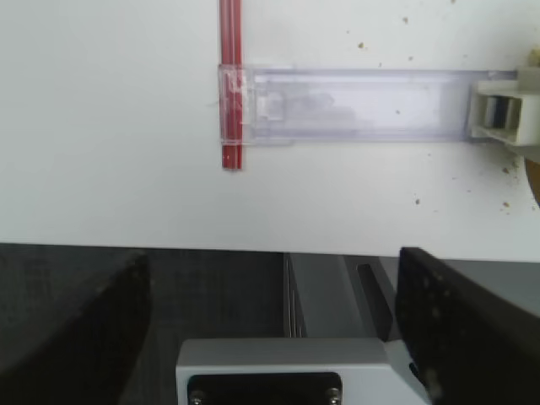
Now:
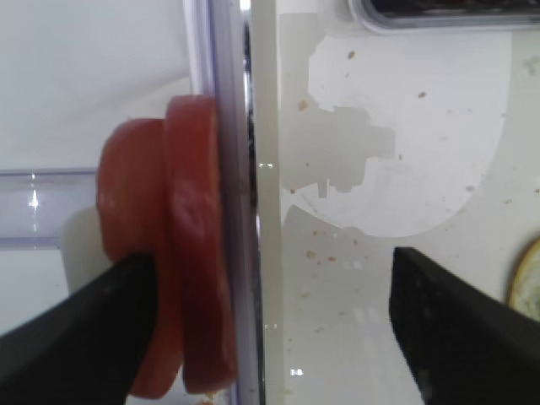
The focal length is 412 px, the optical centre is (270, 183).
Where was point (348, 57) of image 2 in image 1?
out of view
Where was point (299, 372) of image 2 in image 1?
out of view
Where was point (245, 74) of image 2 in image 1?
out of view
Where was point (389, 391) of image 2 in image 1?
out of view
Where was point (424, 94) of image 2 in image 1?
out of view
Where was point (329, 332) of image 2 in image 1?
out of view
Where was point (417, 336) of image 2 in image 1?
on the gripper
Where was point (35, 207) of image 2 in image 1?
out of view
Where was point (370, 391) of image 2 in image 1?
out of view
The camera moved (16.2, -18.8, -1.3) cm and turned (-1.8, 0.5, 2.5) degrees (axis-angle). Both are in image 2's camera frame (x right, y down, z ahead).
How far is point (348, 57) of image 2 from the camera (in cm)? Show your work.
In image 1: out of view, so can't triangulate
Depth ≈ 15.1 cm
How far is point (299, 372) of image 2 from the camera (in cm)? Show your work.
In image 1: out of view, so can't triangulate
Depth ≈ 19.8 cm
